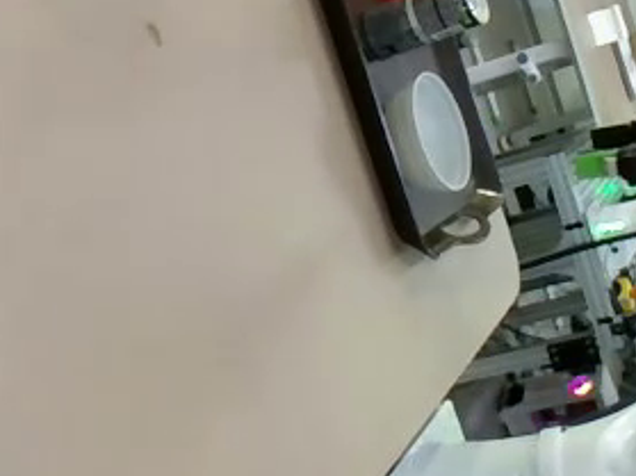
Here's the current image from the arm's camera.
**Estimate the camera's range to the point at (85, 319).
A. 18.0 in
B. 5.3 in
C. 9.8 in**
A

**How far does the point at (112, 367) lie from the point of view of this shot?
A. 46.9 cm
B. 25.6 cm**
A

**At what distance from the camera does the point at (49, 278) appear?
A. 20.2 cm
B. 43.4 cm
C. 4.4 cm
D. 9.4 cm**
B

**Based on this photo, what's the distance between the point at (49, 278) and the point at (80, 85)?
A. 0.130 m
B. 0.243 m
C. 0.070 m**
A

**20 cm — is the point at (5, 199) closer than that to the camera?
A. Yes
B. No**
B

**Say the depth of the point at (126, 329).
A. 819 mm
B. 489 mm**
B

